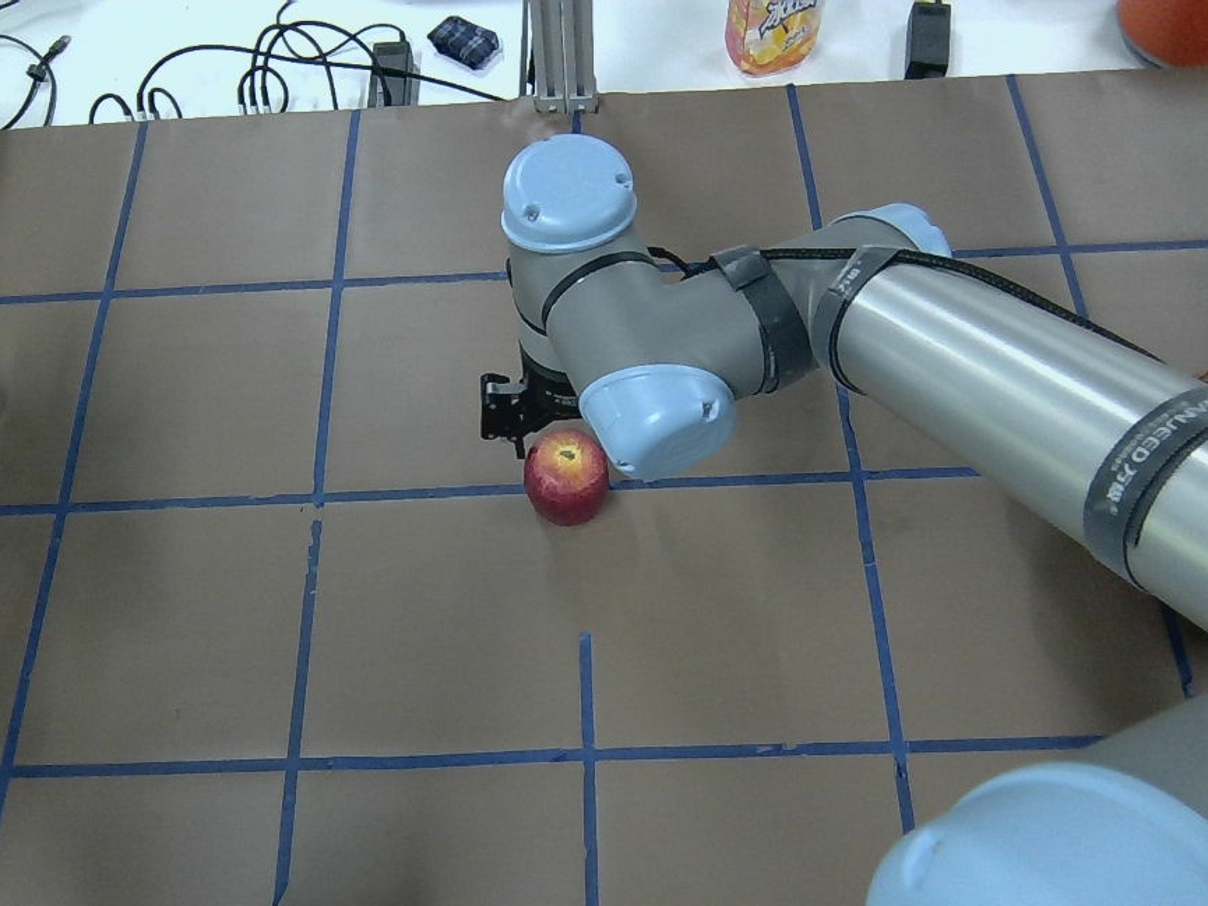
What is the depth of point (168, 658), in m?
0.836
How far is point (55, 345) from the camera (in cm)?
98.7
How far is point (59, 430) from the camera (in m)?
0.942
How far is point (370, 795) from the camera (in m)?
0.780
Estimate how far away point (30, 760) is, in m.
0.804
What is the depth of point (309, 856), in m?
0.765
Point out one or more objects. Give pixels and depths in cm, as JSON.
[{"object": "dark blue small pouch", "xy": [467, 43], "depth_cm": 120.7}, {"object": "orange bucket with grey lid", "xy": [1190, 34], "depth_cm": 109.6}, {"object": "yellow juice bottle", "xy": [763, 38], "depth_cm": 114.5}, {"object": "black power adapter", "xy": [927, 42], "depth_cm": 115.3}, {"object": "aluminium frame post", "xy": [557, 66], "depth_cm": 100.7}]
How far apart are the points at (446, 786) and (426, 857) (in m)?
0.055
